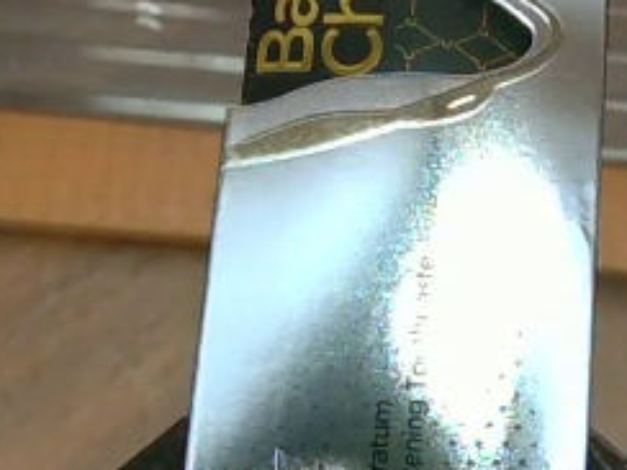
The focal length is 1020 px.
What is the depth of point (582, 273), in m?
0.12
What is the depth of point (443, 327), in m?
0.12
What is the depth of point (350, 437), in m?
0.12
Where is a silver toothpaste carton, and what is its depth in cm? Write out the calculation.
Position in the image: (394, 353)
Opposite edges: (232, 115), (599, 140)
Apparent size = √((599 − 232)² + (140 − 115)²) = 368 px
Actual size ≈ 4.5 cm
Distance = focal length × actual size ÷ apparent size = 1020 × 4.5 ÷ 368 = 12.5 cm
